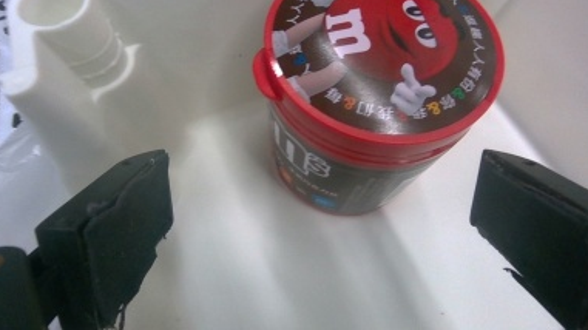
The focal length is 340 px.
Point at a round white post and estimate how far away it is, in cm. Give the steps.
Pixel: (62, 17)
Edges: (54, 51), (99, 6)
Size in the image = sqrt((99 - 54)**2 + (51 - 6)**2) = 64 px
Real size ~ 1.6 cm
Distance = focal length * real size / size in the image = 340 * 1.6 / 64 = 8.5 cm
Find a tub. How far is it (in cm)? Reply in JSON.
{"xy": [383, 76], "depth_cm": 8.1}
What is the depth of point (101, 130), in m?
0.10
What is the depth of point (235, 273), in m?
0.13
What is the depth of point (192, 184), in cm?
14.5
